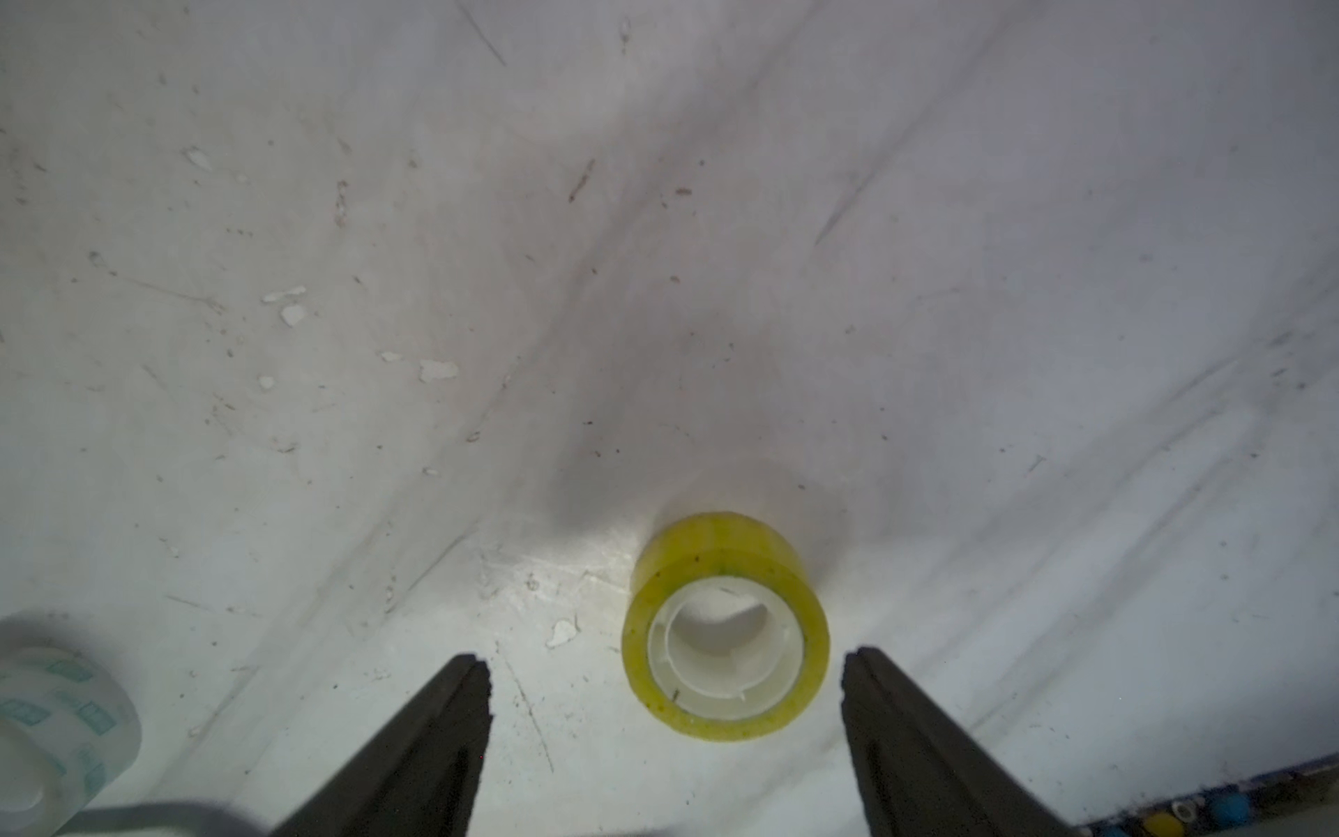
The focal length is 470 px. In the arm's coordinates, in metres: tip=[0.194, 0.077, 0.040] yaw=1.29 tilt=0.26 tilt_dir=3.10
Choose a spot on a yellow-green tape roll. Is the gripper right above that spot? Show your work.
Yellow-green tape roll: pixel (724, 626)
Where the gripper would land: (667, 632)
Offset right in the image ≈ 0.015 m
Offset up in the image ≈ -0.008 m
Image right, in the arm's axes = (cos(yaw), sin(yaw)) = (cos(1.29), sin(1.29)) = (0.277, 0.961)
Image up, in the arm's axes = (-sin(yaw), cos(yaw)) = (-0.961, 0.277)
Move = offset right · image right + offset up · image up = 0.015 · (0.277, 0.961) + (-0.008) · (-0.961, 0.277) = (0.012, 0.012) m
Goal = tip + move = (0.194, 0.077) + (0.012, 0.012) = (0.206, 0.089) m
Length of the move = √(0.012² + 0.012²) = 0.017 m
Lined up (within 0.02 m)? 0.017 < 0.02, so yes
